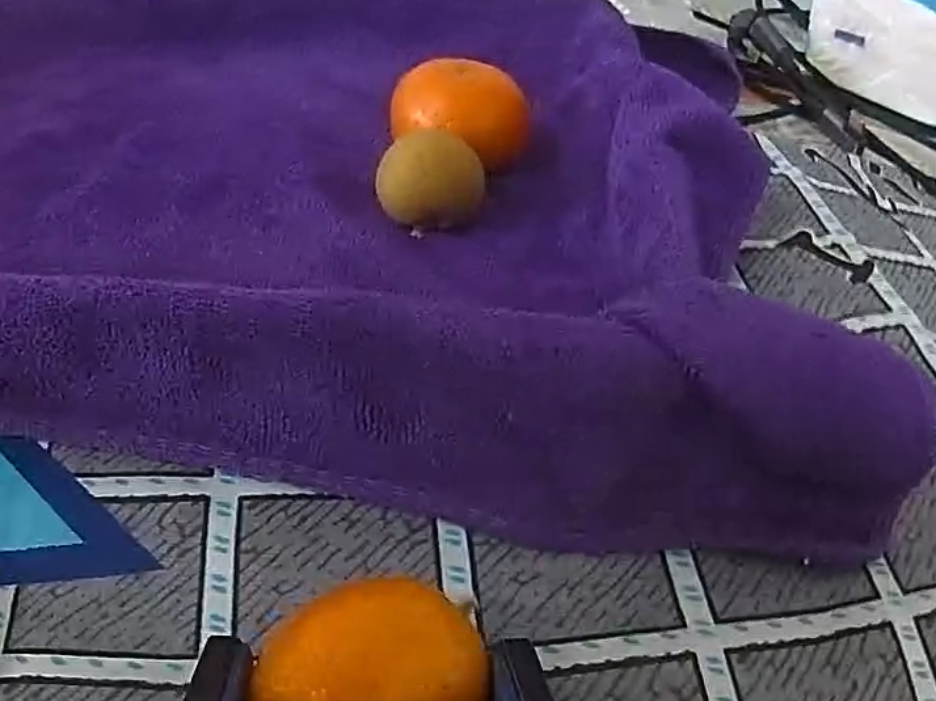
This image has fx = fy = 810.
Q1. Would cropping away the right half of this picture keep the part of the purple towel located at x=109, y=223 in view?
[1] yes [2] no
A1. 1

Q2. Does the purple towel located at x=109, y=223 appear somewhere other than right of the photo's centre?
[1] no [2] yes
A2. 2

